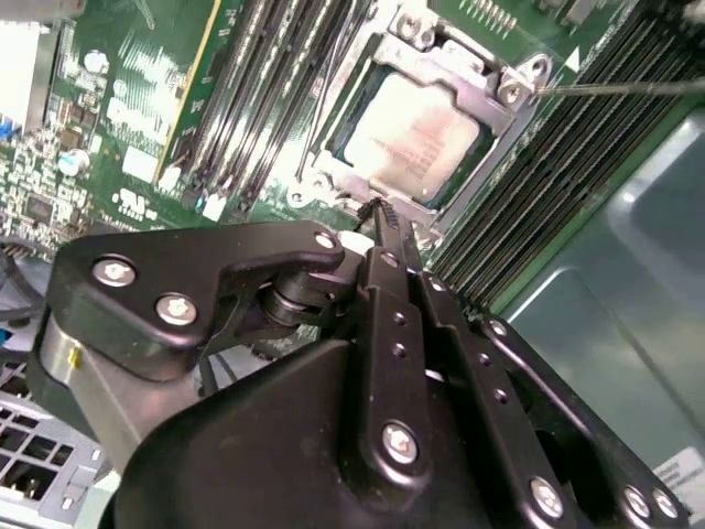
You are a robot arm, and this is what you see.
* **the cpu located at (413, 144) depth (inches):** 7
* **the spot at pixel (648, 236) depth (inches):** 7
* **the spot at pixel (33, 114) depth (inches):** 7
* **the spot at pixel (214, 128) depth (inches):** 7
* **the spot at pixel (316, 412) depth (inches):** 3
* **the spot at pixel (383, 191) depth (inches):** 7
